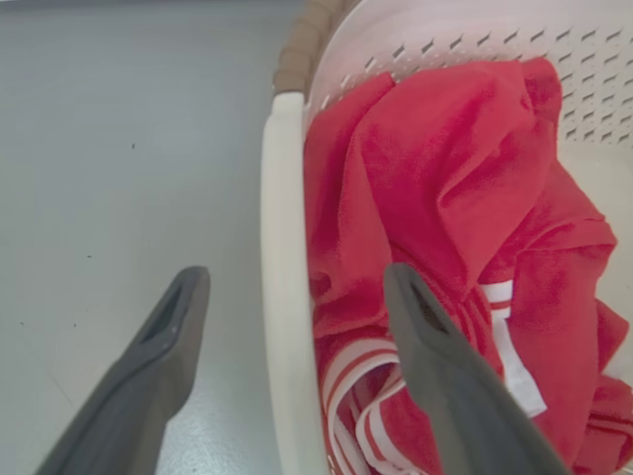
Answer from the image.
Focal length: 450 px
Can you tell how far the surface at 24,166 is from the camera?
Answer: 24.4 cm
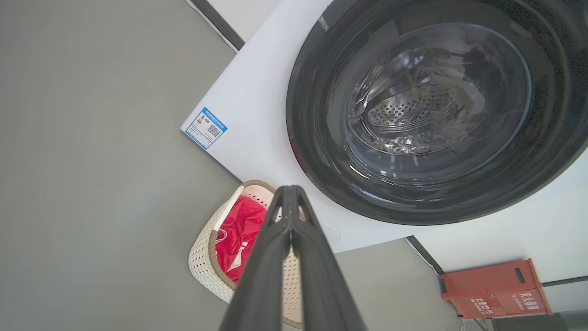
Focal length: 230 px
Can you tell how far the basket near 207,257 is from the camera?
Answer: 38.5 cm
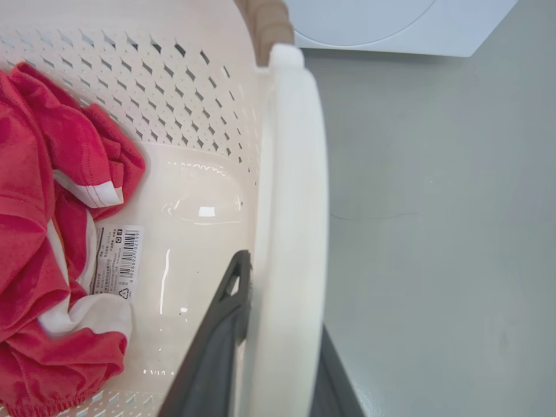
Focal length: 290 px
Can you tell how far the barcode sticker near 117,261 is from the camera?
Answer: 18.8 cm
